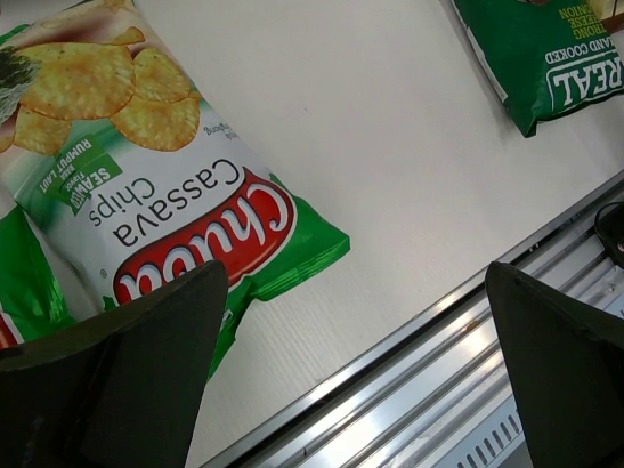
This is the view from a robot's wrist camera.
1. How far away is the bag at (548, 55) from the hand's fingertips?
40.8 centimeters
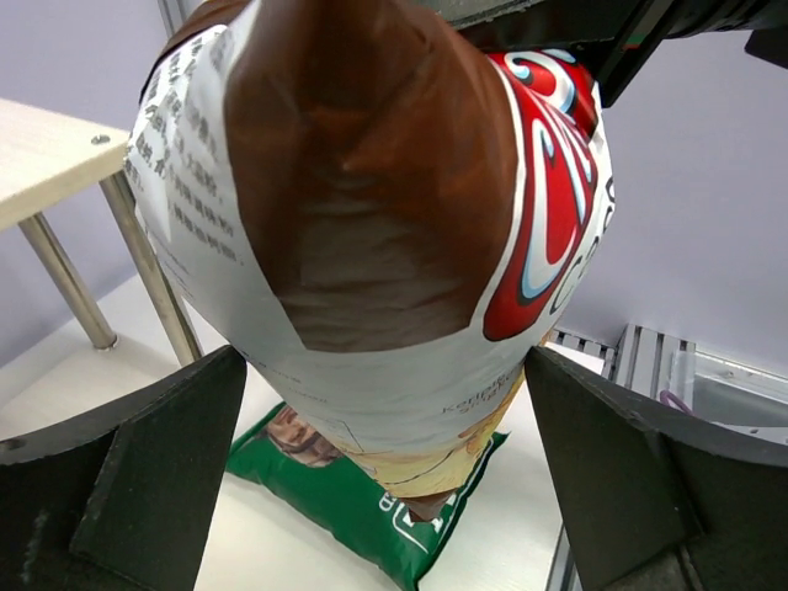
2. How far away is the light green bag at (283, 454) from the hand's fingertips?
36.4 centimeters
